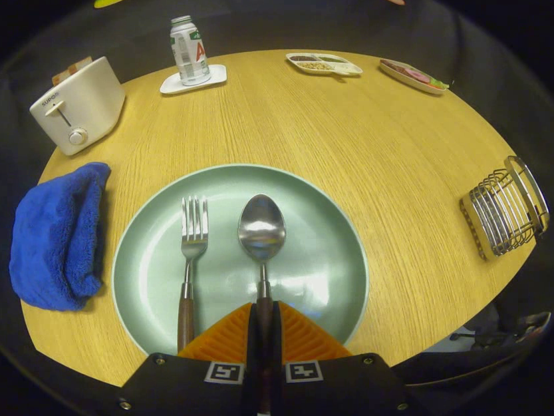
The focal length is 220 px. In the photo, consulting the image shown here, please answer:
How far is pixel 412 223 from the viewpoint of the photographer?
205mm

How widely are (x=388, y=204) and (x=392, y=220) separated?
0.074ft

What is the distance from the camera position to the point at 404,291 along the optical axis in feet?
0.555

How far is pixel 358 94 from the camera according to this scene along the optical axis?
1.095 feet

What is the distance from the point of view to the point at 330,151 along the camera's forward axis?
0.823ft

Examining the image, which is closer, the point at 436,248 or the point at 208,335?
the point at 208,335

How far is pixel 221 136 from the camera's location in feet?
0.847

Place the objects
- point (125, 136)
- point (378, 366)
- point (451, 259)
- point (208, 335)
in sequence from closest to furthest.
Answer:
point (378, 366), point (208, 335), point (451, 259), point (125, 136)

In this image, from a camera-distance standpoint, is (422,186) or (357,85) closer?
(422,186)

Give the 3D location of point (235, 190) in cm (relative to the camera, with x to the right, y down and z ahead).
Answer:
(-3.9, -1.9, 20.0)

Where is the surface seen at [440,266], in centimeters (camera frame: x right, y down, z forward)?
(17.9, 6.9, 18.0)

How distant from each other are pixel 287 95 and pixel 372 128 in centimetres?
14.7

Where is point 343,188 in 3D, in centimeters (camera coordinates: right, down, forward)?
(7.1, -2.5, 22.4)

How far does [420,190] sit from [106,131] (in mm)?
483

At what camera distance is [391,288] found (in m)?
0.170

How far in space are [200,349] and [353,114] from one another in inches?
14.29

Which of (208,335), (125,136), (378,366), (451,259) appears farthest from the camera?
(125,136)

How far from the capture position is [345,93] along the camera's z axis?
331mm

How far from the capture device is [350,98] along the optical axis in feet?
1.058

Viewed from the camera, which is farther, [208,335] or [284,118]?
[284,118]

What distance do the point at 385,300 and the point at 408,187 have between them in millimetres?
154

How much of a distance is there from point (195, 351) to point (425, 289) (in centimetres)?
21.2

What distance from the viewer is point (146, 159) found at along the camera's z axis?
23.9 centimetres
